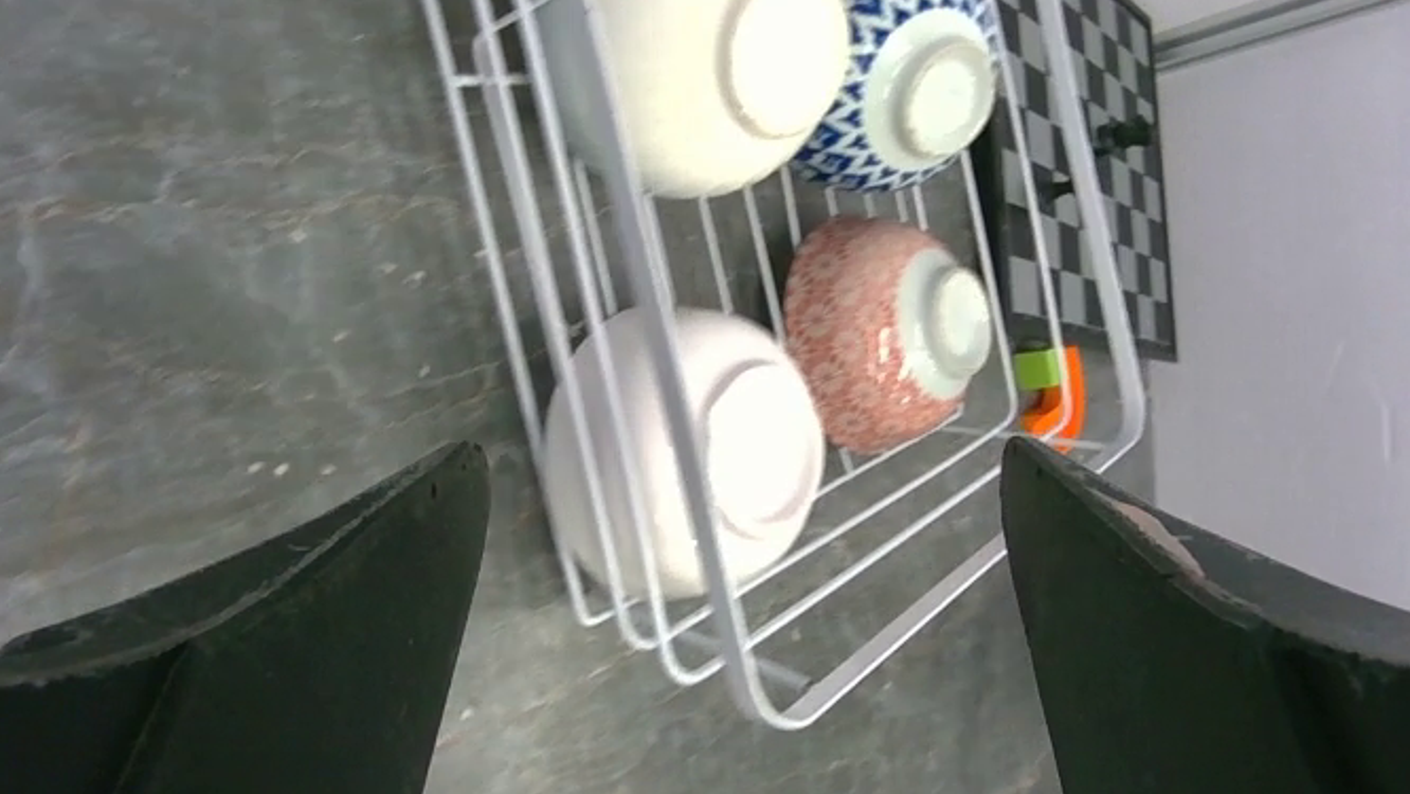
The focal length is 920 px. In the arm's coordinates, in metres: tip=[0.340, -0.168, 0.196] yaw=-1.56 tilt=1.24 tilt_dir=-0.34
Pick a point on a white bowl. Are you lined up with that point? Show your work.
White bowl: at (758, 428)
Spot straight below the gripper: (304, 502)
Offset right in the picture ≈ 0.116 m
Offset up in the picture ≈ 0.026 m
Picture right, in the arm's axes = (cos(yaw), sin(yaw)) = (cos(-1.56), sin(-1.56)) = (0.011, -1.000)
Picture up, in the arm's axes = (-sin(yaw), cos(yaw)) = (1.000, 0.011)
Move = offset right × picture right + offset up × picture up = 0.116 × (0.011, -1.000) + 0.026 × (1.000, 0.011) = (0.027, -0.116) m
Goal = tip + move = (0.340, -0.168) + (0.027, -0.116) = (0.367, -0.284) m
Distance to move = √(0.027² + (-0.116)²) = 0.119 m
Lined up (within 0.02 m)? 0.119 ≥ 0.02, so no
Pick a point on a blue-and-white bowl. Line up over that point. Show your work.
Blue-and-white bowl: at (907, 117)
Spot straight below the gripper: (304, 502)
Offset right in the picture ≈ 0.185 m
Offset up in the picture ≈ 0.156 m
Picture right, in the arm's axes = (cos(yaw), sin(yaw)) = (cos(-1.56), sin(-1.56)) = (0.011, -1.000)
Picture up, in the arm's axes = (-sin(yaw), cos(yaw)) = (1.000, 0.011)
Move = offset right × picture right + offset up × picture up = 0.185 × (0.011, -1.000) + 0.156 × (1.000, 0.011) = (0.158, -0.183) m
Goal = tip + move = (0.340, -0.168) + (0.158, -0.183) = (0.498, -0.351) m
Distance to move = √(0.158² + (-0.183)²) = 0.242 m
Lined up before moving (within 0.02 m)? 0.242 ≥ 0.02, so no
